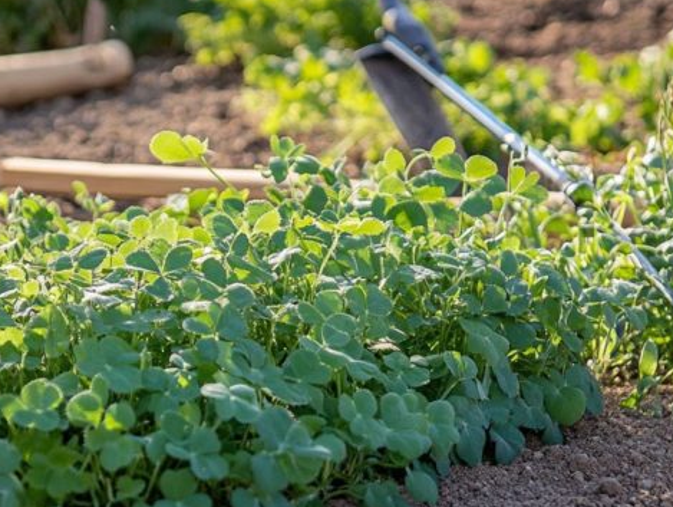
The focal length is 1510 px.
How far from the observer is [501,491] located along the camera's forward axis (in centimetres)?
233

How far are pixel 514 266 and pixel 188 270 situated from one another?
0.54 metres

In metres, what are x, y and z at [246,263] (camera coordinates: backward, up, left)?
(-2.26, -0.02, 0.14)

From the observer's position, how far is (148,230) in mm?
2364

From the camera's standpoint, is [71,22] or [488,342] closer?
[488,342]

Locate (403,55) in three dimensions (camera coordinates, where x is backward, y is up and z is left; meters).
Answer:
(-3.56, 0.47, -0.16)

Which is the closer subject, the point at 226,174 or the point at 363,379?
the point at 363,379

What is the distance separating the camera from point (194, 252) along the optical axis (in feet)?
7.66

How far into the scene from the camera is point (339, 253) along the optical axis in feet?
7.79

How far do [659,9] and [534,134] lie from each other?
1849mm

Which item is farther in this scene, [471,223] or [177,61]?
[177,61]

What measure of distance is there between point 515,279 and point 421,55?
138cm

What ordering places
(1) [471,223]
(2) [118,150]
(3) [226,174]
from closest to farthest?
(1) [471,223] < (3) [226,174] < (2) [118,150]

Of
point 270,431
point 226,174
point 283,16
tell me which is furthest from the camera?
point 283,16

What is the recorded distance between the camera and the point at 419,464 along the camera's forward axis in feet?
7.46

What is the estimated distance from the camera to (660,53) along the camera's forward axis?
13.7 ft

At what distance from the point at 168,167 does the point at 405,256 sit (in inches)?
50.8

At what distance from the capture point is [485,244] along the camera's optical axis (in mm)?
2587

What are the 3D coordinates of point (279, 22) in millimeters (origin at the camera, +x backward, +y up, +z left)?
(-4703, 724, 179)

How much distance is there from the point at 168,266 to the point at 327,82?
5.93 ft

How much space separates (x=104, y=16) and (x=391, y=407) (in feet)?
9.86

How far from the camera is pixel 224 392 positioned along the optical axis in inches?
79.3

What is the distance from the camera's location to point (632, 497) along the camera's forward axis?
2.36m
